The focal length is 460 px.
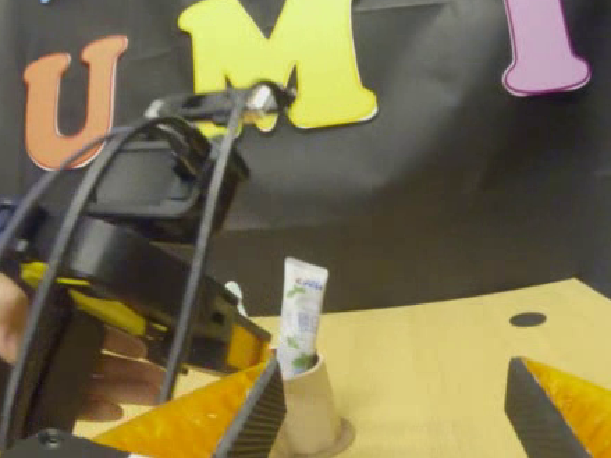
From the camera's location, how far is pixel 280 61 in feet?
2.415

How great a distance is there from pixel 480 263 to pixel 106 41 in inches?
36.56

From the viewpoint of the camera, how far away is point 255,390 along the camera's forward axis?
0.135 metres

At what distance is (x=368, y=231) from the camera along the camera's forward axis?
0.746 m

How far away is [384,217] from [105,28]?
0.774 m

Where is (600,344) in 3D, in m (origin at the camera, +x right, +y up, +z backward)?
(0.353, -0.179, -0.451)

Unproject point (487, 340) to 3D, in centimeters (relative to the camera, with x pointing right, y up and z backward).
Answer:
(23.9, -18.0, -55.7)

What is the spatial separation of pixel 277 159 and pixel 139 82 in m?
0.361

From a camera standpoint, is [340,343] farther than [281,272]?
No

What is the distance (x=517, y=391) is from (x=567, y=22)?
26.74 inches

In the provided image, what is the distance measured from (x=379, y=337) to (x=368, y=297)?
14.2cm

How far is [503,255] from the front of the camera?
27.56 inches

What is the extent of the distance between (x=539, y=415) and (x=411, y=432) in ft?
1.105

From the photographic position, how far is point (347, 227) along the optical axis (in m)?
0.752

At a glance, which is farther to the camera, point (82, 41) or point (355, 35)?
point (82, 41)

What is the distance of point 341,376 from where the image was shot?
54.5 cm

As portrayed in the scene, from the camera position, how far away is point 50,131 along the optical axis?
2.959 ft

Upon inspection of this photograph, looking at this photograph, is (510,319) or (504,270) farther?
(504,270)

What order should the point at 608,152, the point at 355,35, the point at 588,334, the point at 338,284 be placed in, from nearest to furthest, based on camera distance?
1. the point at 588,334
2. the point at 608,152
3. the point at 355,35
4. the point at 338,284

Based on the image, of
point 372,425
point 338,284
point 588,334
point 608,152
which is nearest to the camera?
point 372,425

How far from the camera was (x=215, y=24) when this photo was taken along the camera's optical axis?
2.502ft

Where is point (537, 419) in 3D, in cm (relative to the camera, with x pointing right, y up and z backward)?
(6.2, -6.5, -10.5)

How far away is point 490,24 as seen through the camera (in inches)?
23.27
